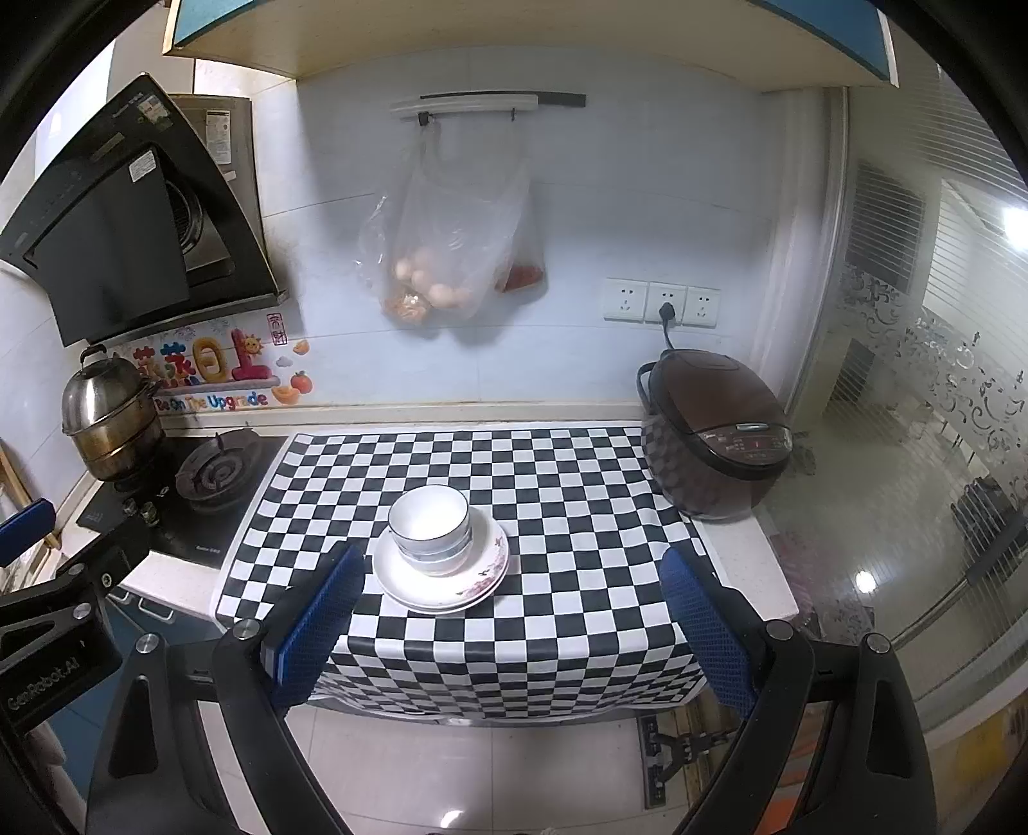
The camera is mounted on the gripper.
0.08 m wide hole, the bowl at pixel (430, 520) pass or not -> No
Measure the white plate at pixel (430, 595) to the checkered cloth at pixel (576, 633), straight line. Give it in metres. A rough figure will do. -> 0.21
